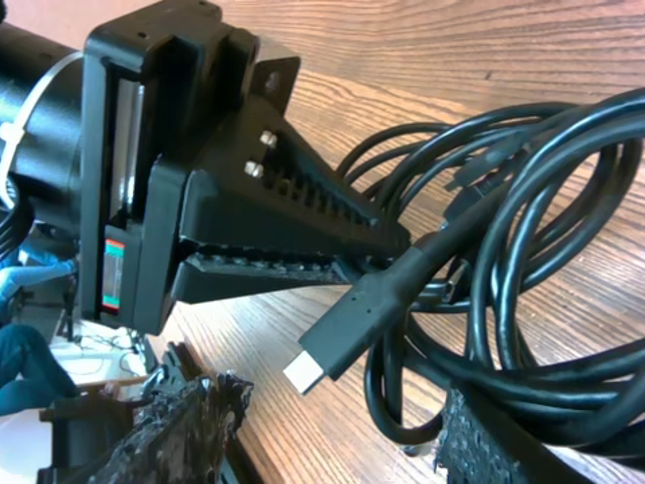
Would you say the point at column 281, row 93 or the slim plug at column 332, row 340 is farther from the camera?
point at column 281, row 93
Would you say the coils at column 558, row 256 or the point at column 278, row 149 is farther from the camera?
point at column 278, row 149
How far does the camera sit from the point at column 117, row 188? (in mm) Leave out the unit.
121
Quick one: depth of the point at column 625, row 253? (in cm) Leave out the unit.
22.9
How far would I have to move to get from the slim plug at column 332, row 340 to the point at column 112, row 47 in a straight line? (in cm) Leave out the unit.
8.2
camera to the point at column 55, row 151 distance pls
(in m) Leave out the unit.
0.121
